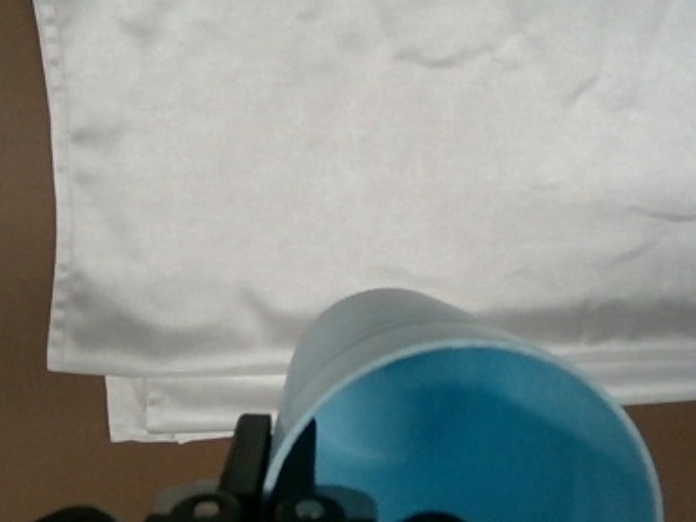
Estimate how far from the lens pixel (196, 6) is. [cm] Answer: 43.3 cm
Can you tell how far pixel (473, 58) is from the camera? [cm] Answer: 44.2 cm
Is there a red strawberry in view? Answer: nope
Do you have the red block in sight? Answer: nope
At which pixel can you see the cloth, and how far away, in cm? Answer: (459, 95), 44.5 cm
